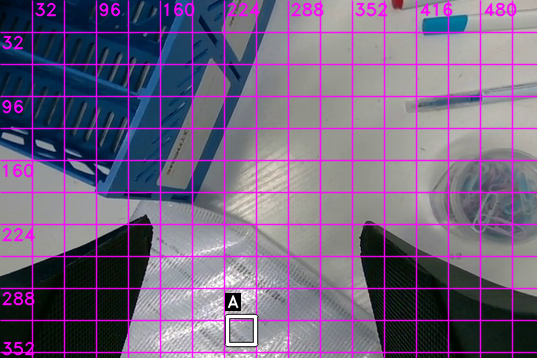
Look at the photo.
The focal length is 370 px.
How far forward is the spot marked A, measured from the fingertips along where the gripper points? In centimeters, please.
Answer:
1.1
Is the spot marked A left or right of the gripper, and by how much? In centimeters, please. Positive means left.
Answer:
1.5
